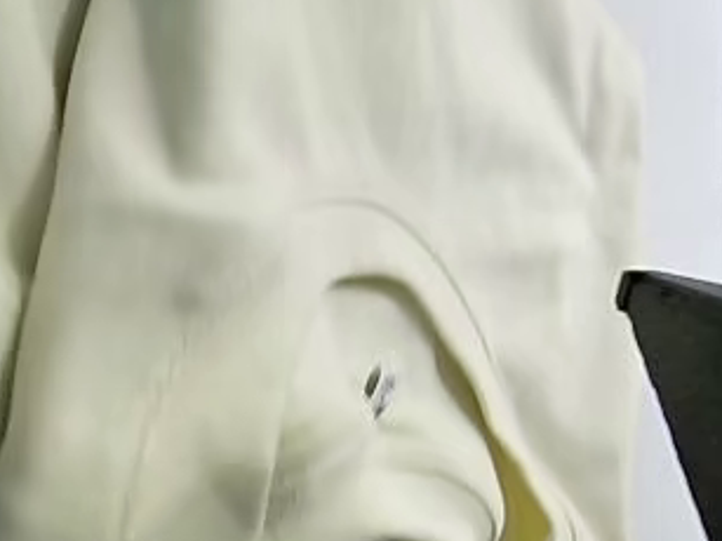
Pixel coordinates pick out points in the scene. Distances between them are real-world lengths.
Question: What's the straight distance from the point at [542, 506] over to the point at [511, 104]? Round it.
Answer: around 11 centimetres

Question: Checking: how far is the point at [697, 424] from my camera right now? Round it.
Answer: around 9 centimetres

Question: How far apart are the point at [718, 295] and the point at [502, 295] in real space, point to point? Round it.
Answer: around 12 centimetres

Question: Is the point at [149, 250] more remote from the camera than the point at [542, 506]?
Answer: no

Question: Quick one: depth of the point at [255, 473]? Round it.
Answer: around 10 centimetres

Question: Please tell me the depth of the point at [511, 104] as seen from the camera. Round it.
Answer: around 21 centimetres

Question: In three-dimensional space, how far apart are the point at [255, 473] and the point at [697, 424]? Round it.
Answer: around 6 centimetres

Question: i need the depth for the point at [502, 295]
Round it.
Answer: around 21 centimetres

